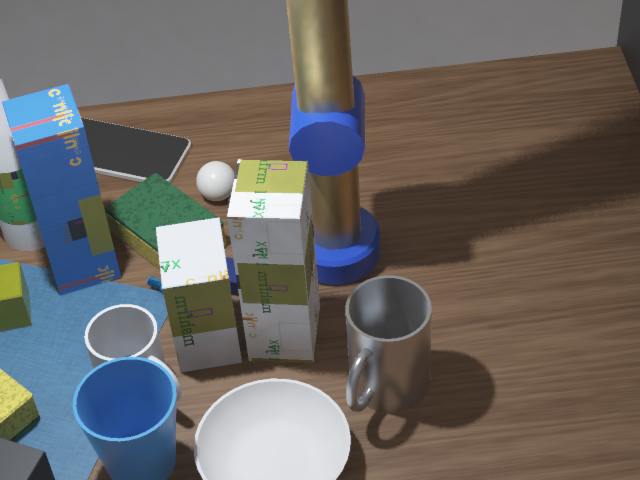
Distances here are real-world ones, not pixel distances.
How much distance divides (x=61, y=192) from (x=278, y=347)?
253 mm

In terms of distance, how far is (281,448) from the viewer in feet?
4.035

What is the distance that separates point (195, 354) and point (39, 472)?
0.196 metres

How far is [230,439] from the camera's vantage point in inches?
48.60

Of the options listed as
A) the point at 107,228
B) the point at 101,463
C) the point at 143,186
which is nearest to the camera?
the point at 101,463

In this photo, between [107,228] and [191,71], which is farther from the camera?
[191,71]

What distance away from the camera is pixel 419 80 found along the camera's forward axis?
5.157 feet

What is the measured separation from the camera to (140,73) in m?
2.575

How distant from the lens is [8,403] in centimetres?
123.5

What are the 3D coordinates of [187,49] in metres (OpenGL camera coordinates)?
(-0.257, 0.369, -2.617)

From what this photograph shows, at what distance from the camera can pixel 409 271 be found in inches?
54.03

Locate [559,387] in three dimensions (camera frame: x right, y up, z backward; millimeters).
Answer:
(224, -138, -1264)

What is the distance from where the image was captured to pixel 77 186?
128.0 cm

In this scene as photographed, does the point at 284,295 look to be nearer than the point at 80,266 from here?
Yes

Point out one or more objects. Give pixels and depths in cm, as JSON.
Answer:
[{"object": "mug", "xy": [388, 361], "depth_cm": 119.8}, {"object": "phone", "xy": [134, 151], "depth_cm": 150.4}]

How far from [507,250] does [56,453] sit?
1.620ft

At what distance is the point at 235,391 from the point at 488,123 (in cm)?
46.9

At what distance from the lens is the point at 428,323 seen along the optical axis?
1195 mm
